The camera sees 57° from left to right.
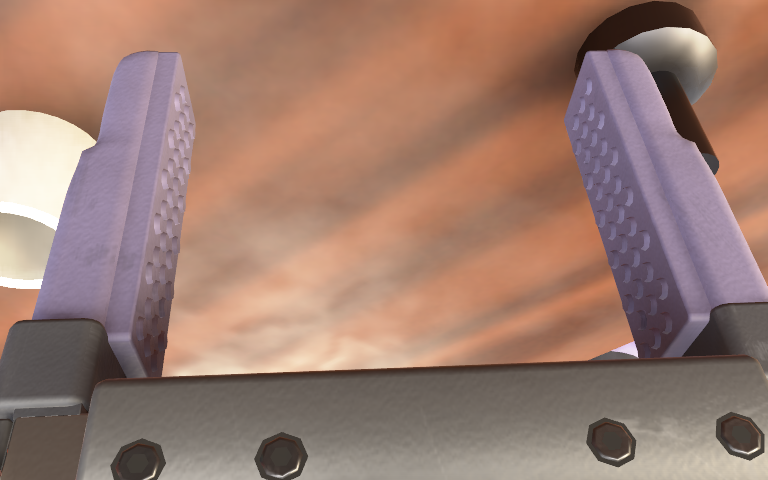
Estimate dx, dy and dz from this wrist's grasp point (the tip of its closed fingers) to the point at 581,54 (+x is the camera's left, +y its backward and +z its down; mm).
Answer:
(-49, -48, -18)

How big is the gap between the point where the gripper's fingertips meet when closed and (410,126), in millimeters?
66

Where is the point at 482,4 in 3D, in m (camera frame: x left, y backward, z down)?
(-0.023, -0.164, -0.054)

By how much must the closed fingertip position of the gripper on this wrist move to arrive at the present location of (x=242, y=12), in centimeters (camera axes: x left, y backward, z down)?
(3.2, -3.4, -2.4)

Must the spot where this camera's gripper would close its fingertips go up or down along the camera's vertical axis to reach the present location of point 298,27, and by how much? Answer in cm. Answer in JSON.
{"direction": "up", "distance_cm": 2.2}

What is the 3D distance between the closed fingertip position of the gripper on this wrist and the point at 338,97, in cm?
5.8

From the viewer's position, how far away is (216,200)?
0.211 metres

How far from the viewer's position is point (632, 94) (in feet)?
0.379

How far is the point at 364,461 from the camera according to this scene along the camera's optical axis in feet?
0.217

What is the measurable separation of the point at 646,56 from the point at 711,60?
0.058 ft

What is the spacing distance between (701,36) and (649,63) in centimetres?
1.3

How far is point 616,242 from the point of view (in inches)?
4.37

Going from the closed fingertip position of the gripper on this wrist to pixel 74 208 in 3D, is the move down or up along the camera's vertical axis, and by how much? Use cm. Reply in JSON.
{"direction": "down", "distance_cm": 2.3}

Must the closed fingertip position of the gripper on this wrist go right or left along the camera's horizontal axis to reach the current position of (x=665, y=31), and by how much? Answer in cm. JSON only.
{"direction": "right", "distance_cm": 6.4}

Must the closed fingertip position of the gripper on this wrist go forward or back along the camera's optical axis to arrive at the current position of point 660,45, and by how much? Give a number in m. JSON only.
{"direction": "forward", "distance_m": 0.035}

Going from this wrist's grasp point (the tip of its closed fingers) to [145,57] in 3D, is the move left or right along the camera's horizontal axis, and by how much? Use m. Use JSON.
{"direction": "left", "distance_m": 0.039}

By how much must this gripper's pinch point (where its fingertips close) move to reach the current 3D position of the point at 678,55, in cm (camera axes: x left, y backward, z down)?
(-6.8, -3.6, -1.5)

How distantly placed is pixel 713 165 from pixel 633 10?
4.2cm

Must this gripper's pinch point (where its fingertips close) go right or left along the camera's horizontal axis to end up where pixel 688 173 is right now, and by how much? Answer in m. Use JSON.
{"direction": "right", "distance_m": 0.045}

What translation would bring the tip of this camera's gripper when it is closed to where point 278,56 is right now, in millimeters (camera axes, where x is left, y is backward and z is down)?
(26, -44, -17)
